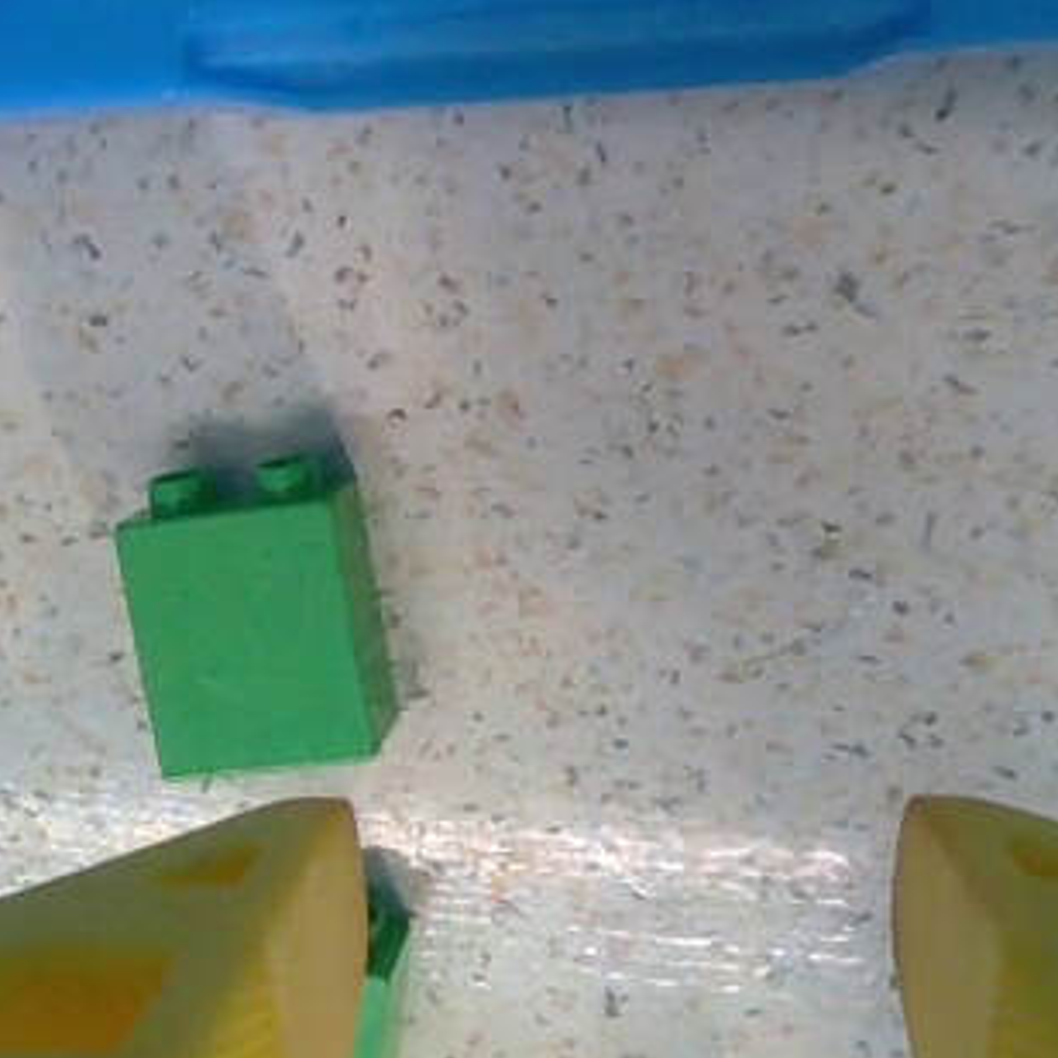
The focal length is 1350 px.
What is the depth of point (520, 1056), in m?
0.209
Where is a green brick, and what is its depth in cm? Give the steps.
Position in the image: (252, 595)
Edge pixels: (233, 491), (280, 765)
Apparent span = √((280 − 233)² + (765 − 491)²) = 278 px
Actual span ≈ 3.9 cm
Distance from the camera = focal length × actual span ÷ apparent span = 1350 × 3.9 ÷ 278 = 18.9 cm
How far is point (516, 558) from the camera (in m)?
0.198
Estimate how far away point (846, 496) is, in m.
0.193
